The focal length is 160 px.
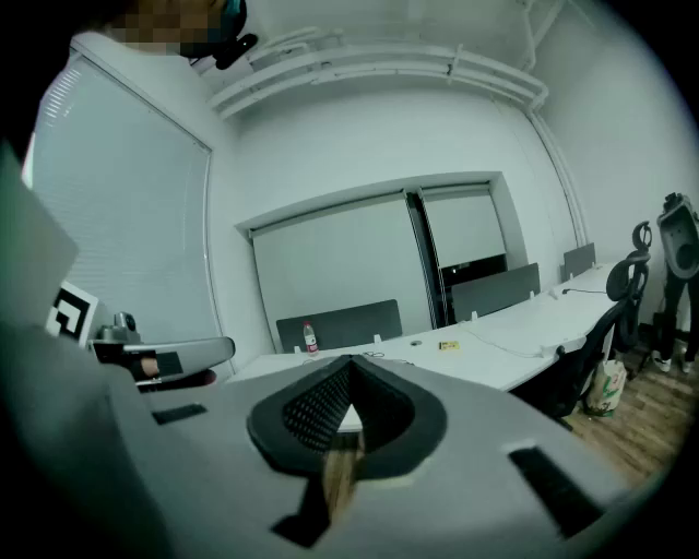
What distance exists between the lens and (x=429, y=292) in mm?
1121

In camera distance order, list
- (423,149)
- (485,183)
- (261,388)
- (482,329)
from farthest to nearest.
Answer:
(485,183), (423,149), (482,329), (261,388)

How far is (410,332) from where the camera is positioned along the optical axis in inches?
44.26

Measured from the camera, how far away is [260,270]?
1226mm

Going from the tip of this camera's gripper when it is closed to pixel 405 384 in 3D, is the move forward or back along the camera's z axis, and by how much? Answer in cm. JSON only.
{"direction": "back", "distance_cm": 4.0}

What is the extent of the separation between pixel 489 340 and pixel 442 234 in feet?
2.750

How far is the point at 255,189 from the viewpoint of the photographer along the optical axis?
110.3 cm

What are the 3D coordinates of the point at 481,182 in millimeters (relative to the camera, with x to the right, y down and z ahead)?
(1121, -815, 1100)

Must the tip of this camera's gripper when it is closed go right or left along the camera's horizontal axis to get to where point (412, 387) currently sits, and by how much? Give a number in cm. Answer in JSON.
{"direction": "right", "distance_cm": 3.4}

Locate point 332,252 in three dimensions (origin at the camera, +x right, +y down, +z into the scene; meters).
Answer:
(-0.141, -0.173, 1.178)

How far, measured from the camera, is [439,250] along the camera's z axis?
117.0cm

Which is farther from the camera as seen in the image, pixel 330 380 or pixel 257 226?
pixel 257 226

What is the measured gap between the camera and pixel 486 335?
0.668 m

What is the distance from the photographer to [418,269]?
112.5 cm

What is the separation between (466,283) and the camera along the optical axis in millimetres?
893

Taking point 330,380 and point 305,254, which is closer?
point 330,380

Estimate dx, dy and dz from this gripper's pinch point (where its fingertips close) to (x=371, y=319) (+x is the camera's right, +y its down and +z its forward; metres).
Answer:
(0.125, 0.202, 0.852)

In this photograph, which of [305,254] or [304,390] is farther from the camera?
[305,254]

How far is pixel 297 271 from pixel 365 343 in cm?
70.3

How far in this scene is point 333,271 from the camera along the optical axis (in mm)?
1175

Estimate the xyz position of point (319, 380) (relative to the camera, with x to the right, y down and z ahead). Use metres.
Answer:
(-0.016, 0.052, 0.073)

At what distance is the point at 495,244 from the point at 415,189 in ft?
2.696

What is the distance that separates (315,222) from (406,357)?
1073mm

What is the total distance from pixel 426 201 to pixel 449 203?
0.199 m

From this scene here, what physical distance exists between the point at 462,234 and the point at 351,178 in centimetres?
95.5

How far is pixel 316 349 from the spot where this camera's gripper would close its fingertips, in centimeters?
94.5

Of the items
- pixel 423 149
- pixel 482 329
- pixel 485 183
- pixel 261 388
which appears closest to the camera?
pixel 261 388
